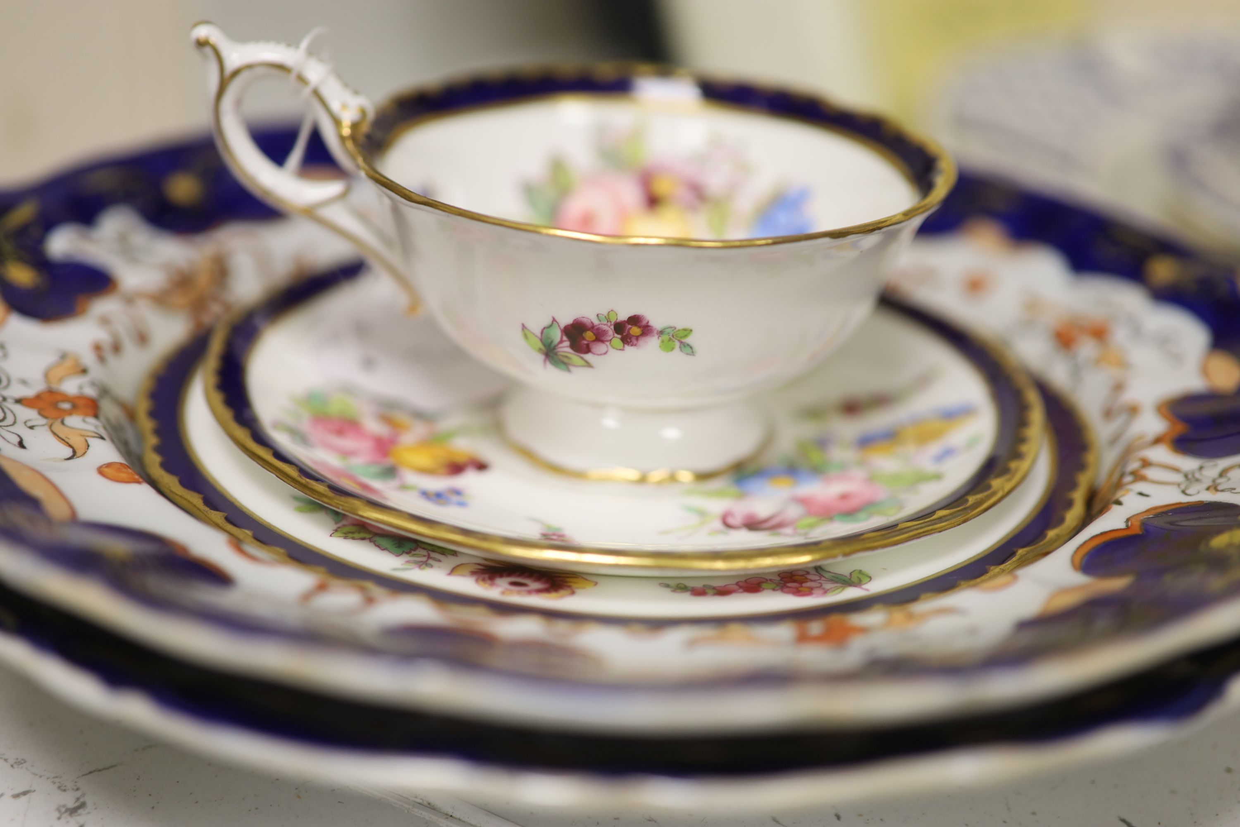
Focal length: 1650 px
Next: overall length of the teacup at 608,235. 111 mm
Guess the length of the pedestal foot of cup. 43 mm
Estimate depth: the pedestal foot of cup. 271 mm
